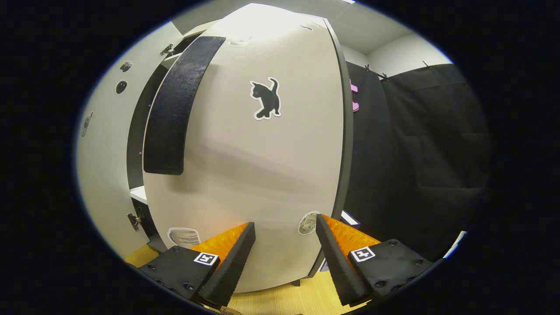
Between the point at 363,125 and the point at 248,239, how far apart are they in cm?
85.1

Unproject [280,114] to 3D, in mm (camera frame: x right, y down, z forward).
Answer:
(0, -62, 156)

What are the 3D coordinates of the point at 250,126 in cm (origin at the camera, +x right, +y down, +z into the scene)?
(-3.2, -4.2, 14.2)

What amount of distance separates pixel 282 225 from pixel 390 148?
0.925 metres

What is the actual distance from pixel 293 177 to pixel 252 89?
13.0 centimetres

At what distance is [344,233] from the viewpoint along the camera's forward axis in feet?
0.312

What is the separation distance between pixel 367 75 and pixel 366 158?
2.457 ft

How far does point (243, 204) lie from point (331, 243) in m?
0.102

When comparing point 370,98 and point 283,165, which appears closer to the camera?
point 283,165

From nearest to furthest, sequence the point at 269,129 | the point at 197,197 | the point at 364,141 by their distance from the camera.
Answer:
the point at 197,197
the point at 269,129
the point at 364,141

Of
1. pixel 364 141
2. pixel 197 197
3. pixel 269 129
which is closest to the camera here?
pixel 197 197

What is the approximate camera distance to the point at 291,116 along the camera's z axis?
0.162 metres

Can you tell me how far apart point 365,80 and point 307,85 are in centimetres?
96.1

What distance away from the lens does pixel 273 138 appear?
15.4 centimetres

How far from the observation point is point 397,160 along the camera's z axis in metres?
0.685

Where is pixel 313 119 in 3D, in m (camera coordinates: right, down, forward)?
(0.044, -0.063, 0.176)

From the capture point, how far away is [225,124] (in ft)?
0.429

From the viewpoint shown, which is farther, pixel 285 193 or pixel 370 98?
pixel 370 98

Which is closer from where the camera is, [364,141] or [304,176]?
[304,176]

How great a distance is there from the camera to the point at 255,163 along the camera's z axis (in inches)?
5.79

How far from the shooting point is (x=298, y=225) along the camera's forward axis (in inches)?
7.00

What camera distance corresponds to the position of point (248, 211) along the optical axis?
0.146 meters

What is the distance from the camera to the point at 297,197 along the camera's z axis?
173 mm
